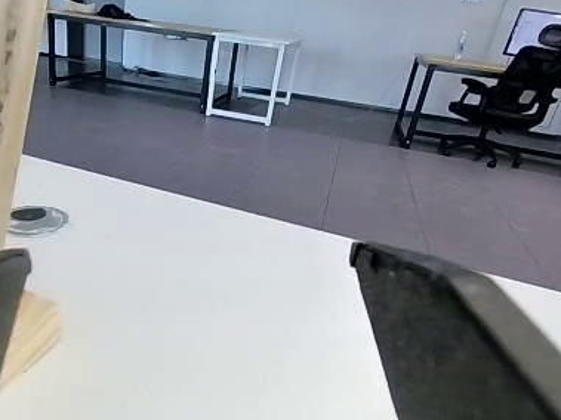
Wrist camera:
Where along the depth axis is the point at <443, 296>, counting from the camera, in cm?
roughly 7.4 centimeters
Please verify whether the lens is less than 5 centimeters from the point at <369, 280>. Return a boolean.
false
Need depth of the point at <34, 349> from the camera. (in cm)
roughly 20.7 centimeters
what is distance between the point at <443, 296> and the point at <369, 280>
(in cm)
roughly 2.6 centimeters
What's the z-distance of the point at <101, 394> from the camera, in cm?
roughly 20.2 centimeters
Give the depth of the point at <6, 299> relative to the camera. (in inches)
roughly 3.2 inches
